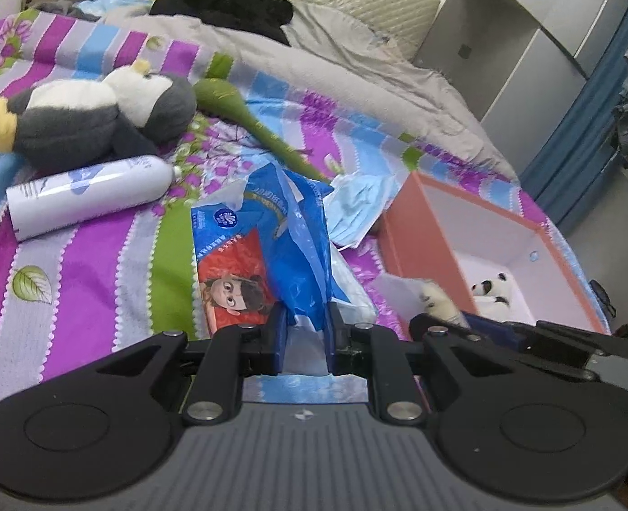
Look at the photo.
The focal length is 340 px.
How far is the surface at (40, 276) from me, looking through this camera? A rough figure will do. 253 millimetres
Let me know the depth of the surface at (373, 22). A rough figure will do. 1639 millimetres
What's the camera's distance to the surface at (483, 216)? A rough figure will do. 537 millimetres
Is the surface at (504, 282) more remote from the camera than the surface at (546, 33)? No
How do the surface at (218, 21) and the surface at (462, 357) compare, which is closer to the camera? The surface at (462, 357)
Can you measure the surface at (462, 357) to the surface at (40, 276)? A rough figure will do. 352 millimetres
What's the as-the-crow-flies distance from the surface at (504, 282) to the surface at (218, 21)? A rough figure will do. 982 millimetres
